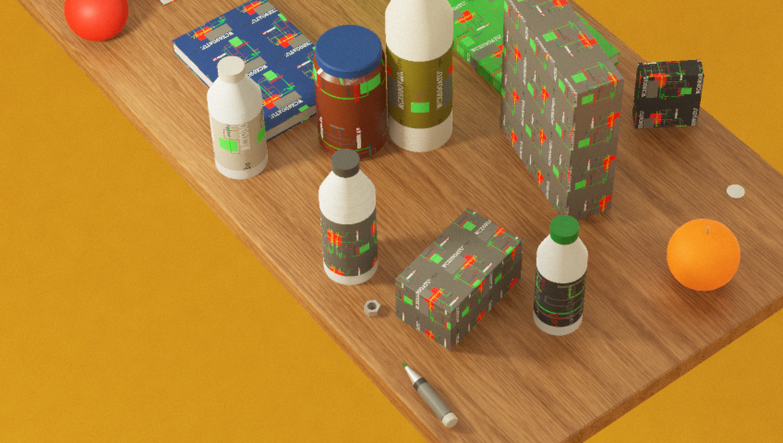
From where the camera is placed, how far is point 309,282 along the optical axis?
86.66 inches

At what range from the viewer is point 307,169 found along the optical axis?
7.581ft

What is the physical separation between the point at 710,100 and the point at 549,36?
1.569m

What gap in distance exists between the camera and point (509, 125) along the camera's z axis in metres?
2.315

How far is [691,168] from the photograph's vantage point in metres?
2.301

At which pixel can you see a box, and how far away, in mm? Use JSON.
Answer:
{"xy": [668, 93], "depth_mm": 2299}

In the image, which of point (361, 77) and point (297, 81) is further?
point (297, 81)

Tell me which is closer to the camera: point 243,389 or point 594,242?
point 594,242

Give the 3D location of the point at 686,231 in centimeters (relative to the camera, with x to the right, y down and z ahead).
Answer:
(32.0, 1.1, 215.1)

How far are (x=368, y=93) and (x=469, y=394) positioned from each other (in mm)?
371

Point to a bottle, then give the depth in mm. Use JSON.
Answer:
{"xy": [560, 278], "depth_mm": 2072}

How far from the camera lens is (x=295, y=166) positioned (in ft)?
7.592

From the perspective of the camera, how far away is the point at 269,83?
2.376m

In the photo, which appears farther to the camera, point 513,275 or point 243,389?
point 243,389

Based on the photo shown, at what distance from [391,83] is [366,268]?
0.741 ft

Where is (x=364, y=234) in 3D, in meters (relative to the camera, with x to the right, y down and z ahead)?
(-0.029, 0.014, 2.140)

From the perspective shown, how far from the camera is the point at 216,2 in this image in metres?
2.496

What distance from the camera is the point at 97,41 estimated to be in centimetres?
243.5

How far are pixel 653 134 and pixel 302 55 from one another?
0.434 meters
